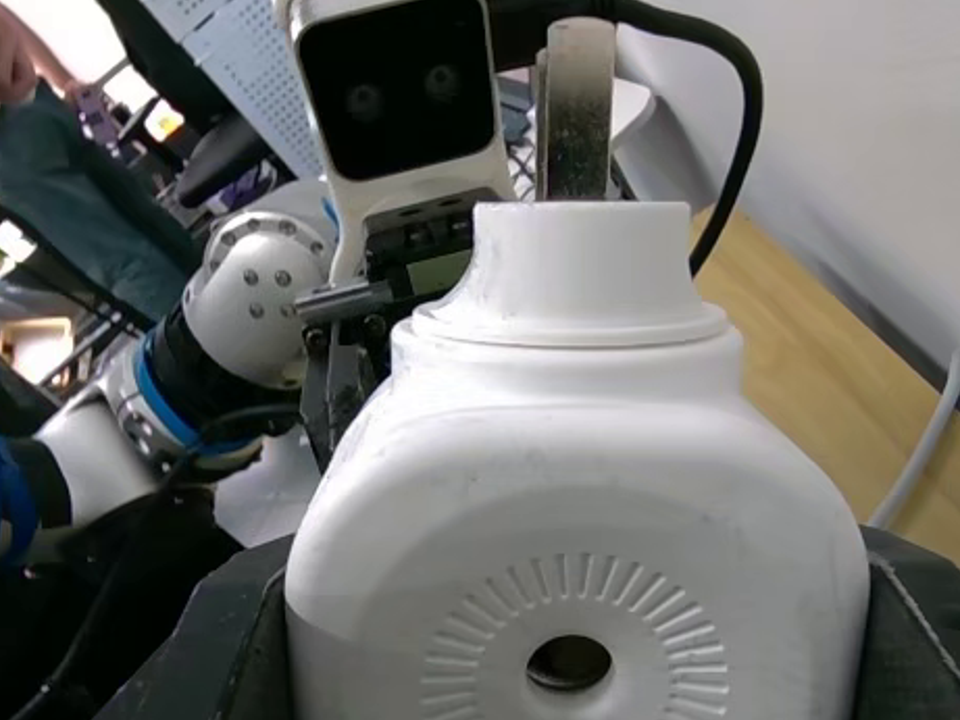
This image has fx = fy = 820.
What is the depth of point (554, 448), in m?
0.07
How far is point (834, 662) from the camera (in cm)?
7.7
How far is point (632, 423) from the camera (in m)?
0.07
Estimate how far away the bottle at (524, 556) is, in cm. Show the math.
Actual size ≈ 5.4 cm
Endpoints: (292, 556), (865, 556)
Apparent size = 865 - 292 = 573 px
Depth = focal length × actual size / apparent size = 820 × 5.4 / 573 = 7.7 cm
